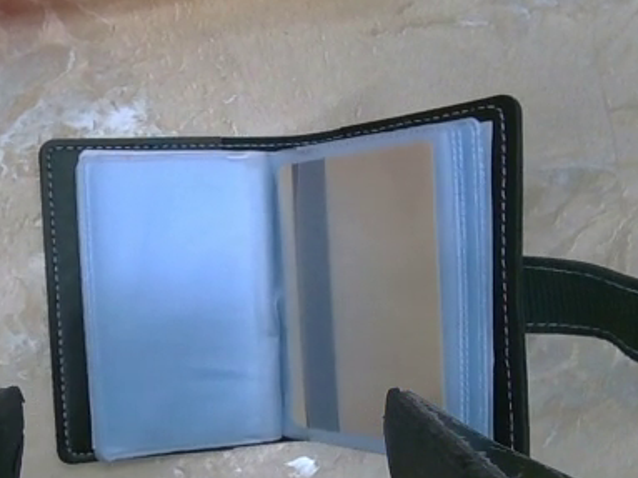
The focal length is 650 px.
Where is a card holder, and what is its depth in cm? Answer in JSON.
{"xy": [250, 285], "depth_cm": 21.0}
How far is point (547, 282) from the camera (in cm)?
16.1
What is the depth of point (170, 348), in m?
0.21
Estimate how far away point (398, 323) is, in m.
0.19
